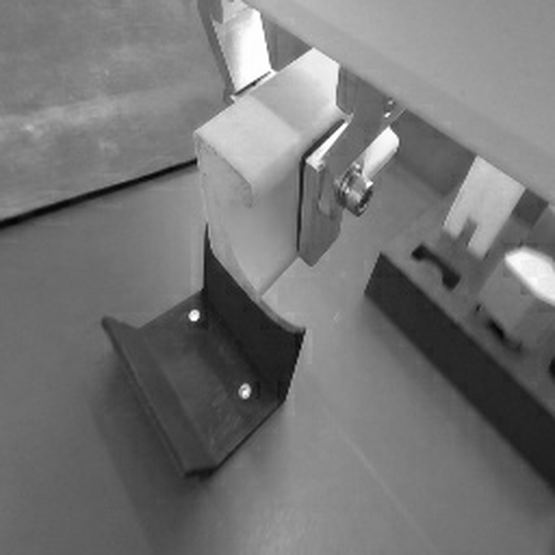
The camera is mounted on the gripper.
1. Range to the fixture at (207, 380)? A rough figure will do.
29 cm
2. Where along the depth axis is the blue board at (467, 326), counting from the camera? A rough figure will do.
32 cm
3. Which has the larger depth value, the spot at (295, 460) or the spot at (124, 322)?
the spot at (124, 322)
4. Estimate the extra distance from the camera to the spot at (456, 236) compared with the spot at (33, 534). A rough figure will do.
19 cm
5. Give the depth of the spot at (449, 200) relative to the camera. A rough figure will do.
46 cm
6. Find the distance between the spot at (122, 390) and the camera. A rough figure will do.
28 cm
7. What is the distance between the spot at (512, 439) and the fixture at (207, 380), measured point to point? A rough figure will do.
29 cm
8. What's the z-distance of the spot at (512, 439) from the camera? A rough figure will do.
31 cm
